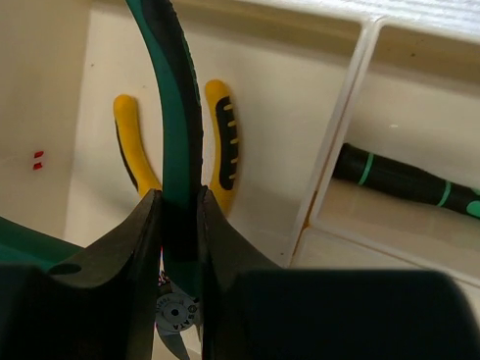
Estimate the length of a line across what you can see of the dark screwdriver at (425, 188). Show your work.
True size ≈ 1.3 cm
Endpoints: (421, 202), (430, 174)
Size in the image = sqrt((430 - 421)^2 + (202 - 174)^2) = 29 px
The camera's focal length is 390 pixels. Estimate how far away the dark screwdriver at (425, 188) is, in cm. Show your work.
Depth = focal length * true size / size in the image = 390 * 1.3 / 29 = 17.5 cm
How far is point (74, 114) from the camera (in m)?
0.255
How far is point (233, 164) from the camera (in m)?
0.211
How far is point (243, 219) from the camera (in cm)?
22.4
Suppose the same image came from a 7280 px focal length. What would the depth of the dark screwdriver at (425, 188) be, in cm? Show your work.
Depth = focal length * true size / size in the image = 7280 * 1.3 / 29 = 326.3 cm
